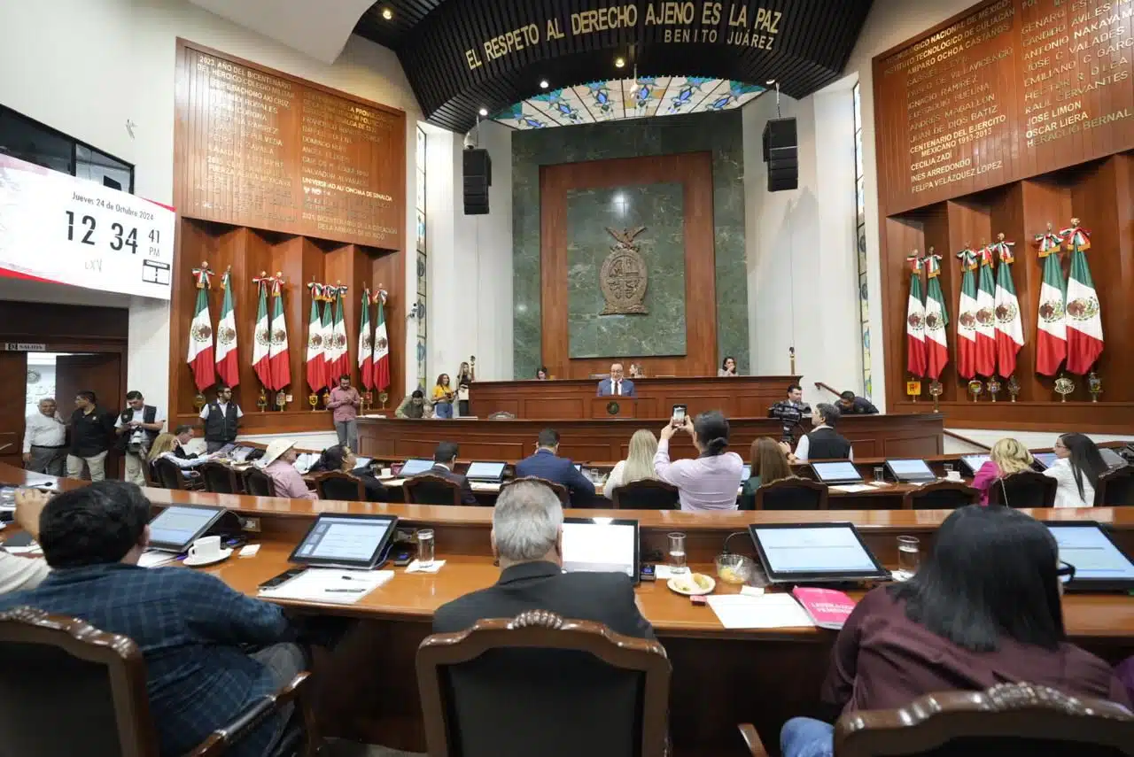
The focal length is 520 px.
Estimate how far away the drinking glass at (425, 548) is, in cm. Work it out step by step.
Endpoints: (427, 528), (427, 565)
Actual span: about 13.9 cm
Span in the image = 565 - 528 = 37 px
Distance from the camera = focal length * actual span / span in the image = 520 * 13.9 / 37 = 195.4 cm
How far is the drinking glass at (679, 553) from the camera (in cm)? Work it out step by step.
Endpoints: (675, 532), (679, 574)
Actual span: about 14.8 cm
Span in the image = sqrt((679 - 675)^2 + (574 - 532)^2) = 42 px
Distance from the camera = focal length * actual span / span in the image = 520 * 14.8 / 42 = 183.2 cm
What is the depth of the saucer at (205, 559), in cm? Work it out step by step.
Endpoints: (182, 563), (231, 554)
Actual span: about 19.9 cm
Span in the image = sqrt((231 - 182)^2 + (563 - 554)^2) = 50 px
Distance from the camera = focal length * actual span / span in the image = 520 * 19.9 / 50 = 207.0 cm
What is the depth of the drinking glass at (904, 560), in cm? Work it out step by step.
Endpoints: (910, 535), (905, 580)
Actual span: about 15.1 cm
Span in the image = sqrt((910 - 905)^2 + (580 - 535)^2) = 45 px
Distance from the camera = focal length * actual span / span in the image = 520 * 15.1 / 45 = 174.5 cm
